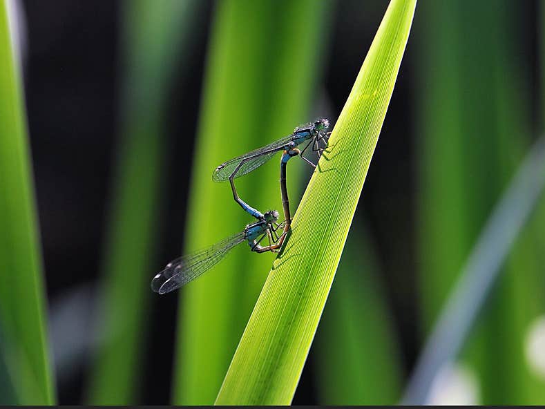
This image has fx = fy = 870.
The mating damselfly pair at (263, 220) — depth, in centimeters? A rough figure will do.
14 cm.
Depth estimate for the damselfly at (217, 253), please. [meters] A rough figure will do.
0.13 m.
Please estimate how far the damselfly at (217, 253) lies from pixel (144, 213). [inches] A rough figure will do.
1 in.
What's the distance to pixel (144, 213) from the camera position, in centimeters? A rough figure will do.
15 cm.
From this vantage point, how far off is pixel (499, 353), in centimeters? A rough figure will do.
14 cm.
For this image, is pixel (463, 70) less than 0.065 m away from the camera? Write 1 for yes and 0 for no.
0
